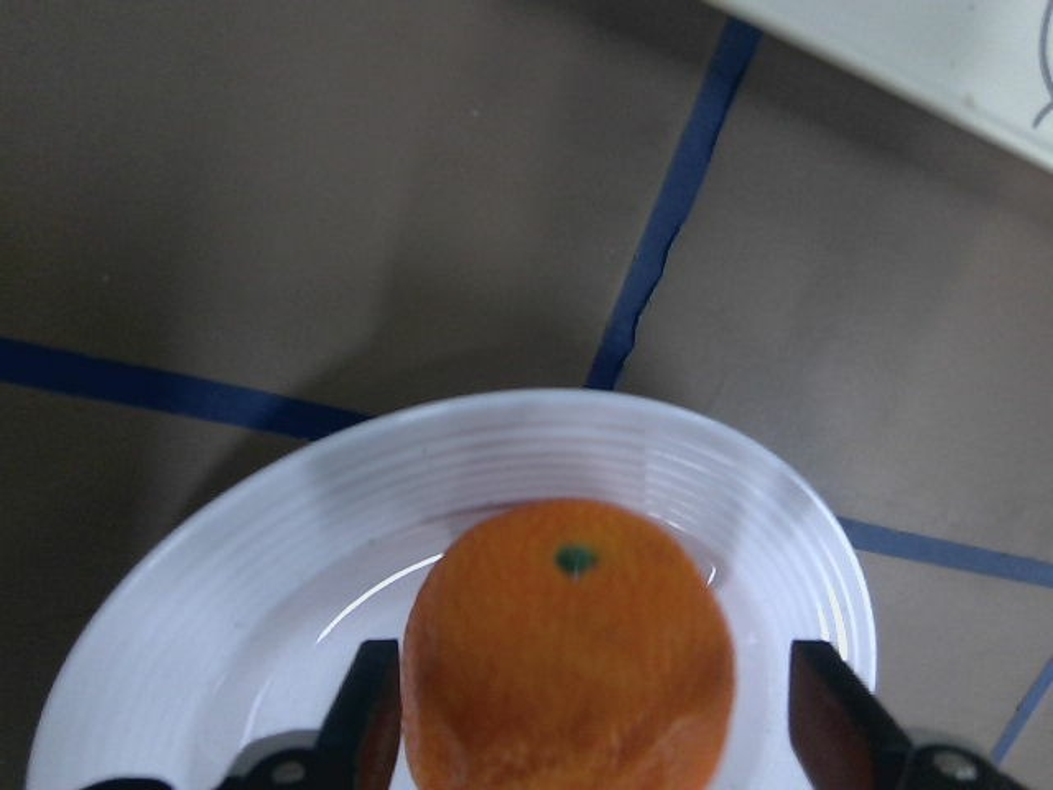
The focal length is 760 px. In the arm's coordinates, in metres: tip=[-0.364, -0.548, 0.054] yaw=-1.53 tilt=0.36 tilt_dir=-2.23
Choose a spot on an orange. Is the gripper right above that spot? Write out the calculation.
Orange: at (568, 657)
Going straight down, the gripper lands at: (590, 671)
Offset right in the image ≈ -0.007 m
Offset up in the image ≈ 0.010 m
Image right, in the arm's axes = (cos(yaw), sin(yaw)) = (cos(-1.53), sin(-1.53)) = (0.041, -0.999)
Image up, in the arm's axes = (-sin(yaw), cos(yaw)) = (0.999, 0.041)
Move = offset right × image right + offset up × image up = -0.007 × (0.041, -0.999) + 0.010 × (0.999, 0.041) = (0.010, 0.007) m
New position = tip + move = (-0.364, -0.548) + (0.010, 0.007) = (-0.354, -0.541) m
Distance to move = √(0.010² + 0.007²) = 0.012 m
Lined up (within 0.02 m)? 0.012 < 0.02, so yes
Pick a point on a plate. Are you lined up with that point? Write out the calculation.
Plate: at (221, 649)
Going straight down, the gripper lands at: (590, 671)
Offset right in the image ≈ -0.076 m
Offset up in the image ≈ 0.000 m
Image right, in the arm's axes = (cos(yaw), sin(yaw)) = (cos(-1.53), sin(-1.53)) = (0.041, -0.999)
Image up, in the arm's axes = (-sin(yaw), cos(yaw)) = (0.999, 0.041)
Move = offset right × image right + offset up × image up = -0.076 × (0.041, -0.999) + 0.000 × (0.999, 0.041) = (-0.003, 0.076) m
New position = tip + move = (-0.364, -0.548) + (-0.003, 0.076) = (-0.367, -0.472) m
Distance to move = √((-0.003)² + 0.076²) = 0.076 m
Lined up (within 0.02 m)? 0.076 ≥ 0.02, so no
